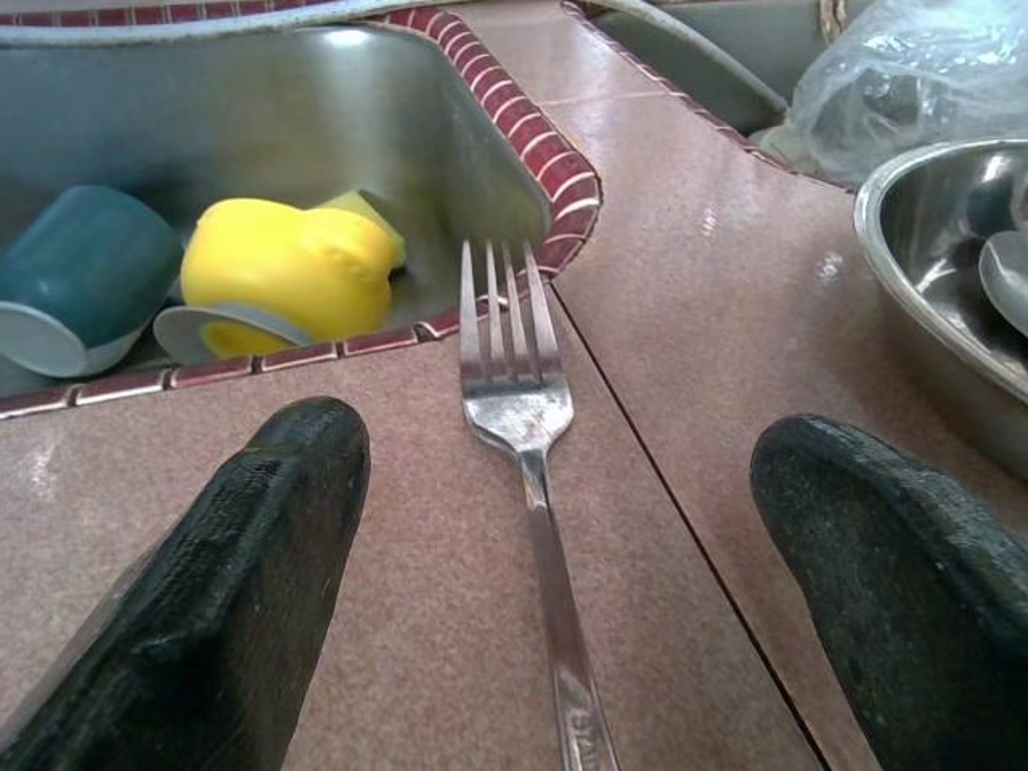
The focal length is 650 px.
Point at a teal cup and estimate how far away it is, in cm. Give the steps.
Location: (90, 272)
Edge pixels: (21, 364), (137, 201)
Span in pixels = √((137 − 21)² + (364 − 201)²) = 200 px
Physical span ≈ 11.0 cm
Depth = focal length × physical span / span in pixels = 650 × 11.0 / 200 = 35.8 cm
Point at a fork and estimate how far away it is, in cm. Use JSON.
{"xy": [519, 410], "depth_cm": 13.8}
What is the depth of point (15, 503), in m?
0.121
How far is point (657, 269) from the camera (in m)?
0.180
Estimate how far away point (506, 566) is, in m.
0.113
